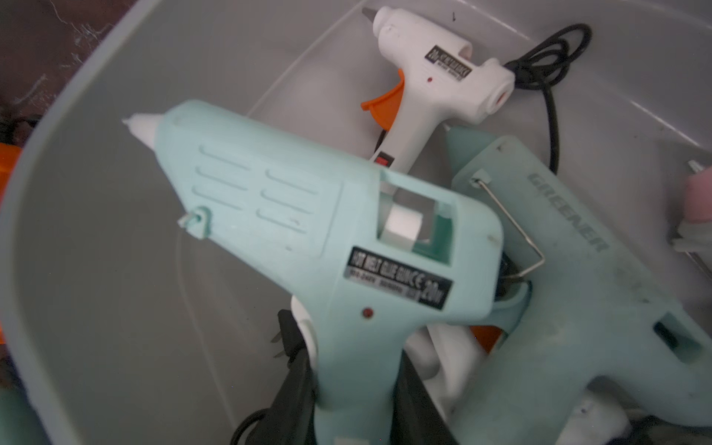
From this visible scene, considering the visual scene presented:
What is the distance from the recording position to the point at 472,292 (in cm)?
6.5

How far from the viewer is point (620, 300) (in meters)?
0.107

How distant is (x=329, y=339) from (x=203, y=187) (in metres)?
0.051

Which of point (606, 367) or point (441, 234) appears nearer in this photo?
point (441, 234)

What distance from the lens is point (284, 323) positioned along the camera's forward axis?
149 millimetres

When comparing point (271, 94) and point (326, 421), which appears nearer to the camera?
point (326, 421)

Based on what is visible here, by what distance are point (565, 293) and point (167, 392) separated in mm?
183

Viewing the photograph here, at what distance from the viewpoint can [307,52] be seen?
18.6 cm

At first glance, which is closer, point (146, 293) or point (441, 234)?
point (441, 234)

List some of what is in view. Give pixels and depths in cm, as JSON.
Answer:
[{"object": "box", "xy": [96, 269], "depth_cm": 12.1}, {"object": "glue gun", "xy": [308, 239], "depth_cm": 6.5}]

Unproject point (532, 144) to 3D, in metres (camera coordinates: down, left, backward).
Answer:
(-0.047, -0.124, -0.170)

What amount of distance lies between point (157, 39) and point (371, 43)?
137 millimetres

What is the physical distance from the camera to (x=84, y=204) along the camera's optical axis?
0.122 m

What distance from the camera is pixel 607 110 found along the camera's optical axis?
0.166 m

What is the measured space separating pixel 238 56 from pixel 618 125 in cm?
24.8

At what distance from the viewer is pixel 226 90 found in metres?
0.161

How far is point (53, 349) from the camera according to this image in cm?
9.2

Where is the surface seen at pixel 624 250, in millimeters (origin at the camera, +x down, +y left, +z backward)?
(13, -124, -113)
